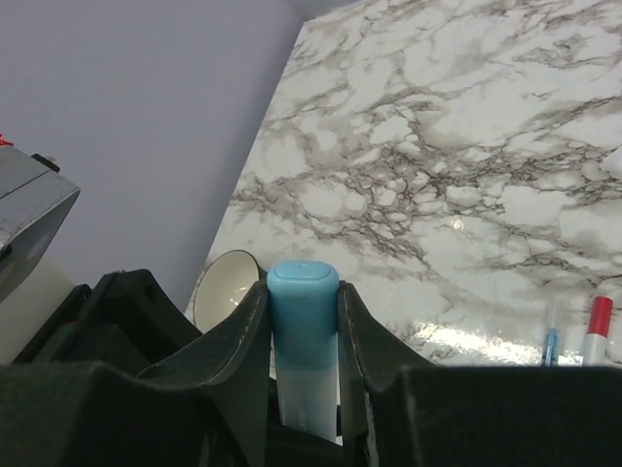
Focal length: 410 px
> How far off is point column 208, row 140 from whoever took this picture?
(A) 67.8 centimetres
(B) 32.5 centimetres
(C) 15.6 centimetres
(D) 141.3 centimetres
A
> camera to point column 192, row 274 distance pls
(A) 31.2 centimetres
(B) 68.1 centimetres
B
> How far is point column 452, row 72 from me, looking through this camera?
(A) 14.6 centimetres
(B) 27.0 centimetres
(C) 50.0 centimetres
C
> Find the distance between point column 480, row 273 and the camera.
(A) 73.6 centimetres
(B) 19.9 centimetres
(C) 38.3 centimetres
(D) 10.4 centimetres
C
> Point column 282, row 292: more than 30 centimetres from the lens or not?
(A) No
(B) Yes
A
